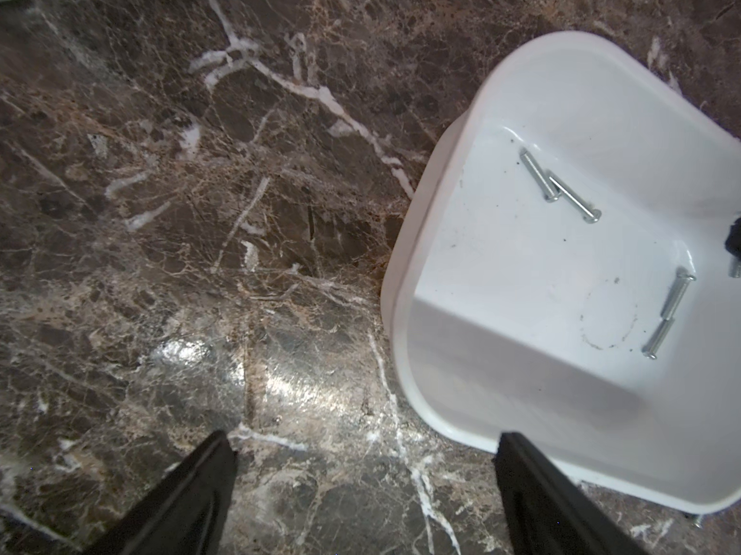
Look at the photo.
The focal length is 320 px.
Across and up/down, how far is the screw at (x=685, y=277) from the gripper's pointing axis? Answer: The sideways and vertical offset from the gripper's axis to the screw at (x=685, y=277) is 0.229 meters right and 0.023 meters down.
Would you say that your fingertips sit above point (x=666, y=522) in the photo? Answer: Yes.
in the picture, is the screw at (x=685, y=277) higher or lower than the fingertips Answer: The screw at (x=685, y=277) is higher in the picture.
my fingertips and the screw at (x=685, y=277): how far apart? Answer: The distance separating the screw at (x=685, y=277) from the fingertips is 0.269 meters.
